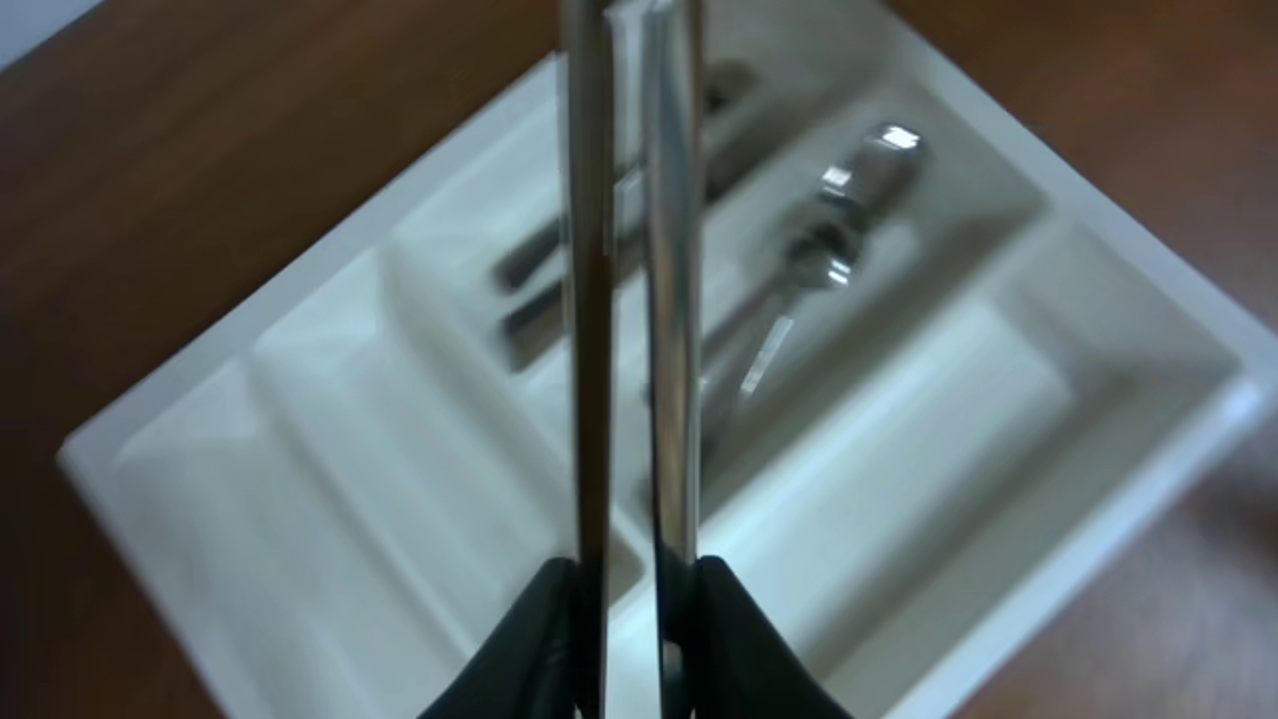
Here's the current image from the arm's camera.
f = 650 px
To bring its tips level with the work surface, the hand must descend 23 cm.
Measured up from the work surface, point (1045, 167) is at 5 cm.
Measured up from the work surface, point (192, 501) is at 2 cm.
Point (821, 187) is 2 cm above the work surface.
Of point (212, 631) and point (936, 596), point (212, 631) is higher.
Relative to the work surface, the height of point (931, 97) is 5 cm.
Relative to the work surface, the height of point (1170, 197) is 0 cm.
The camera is 33 cm above the work surface.
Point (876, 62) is 5 cm above the work surface.
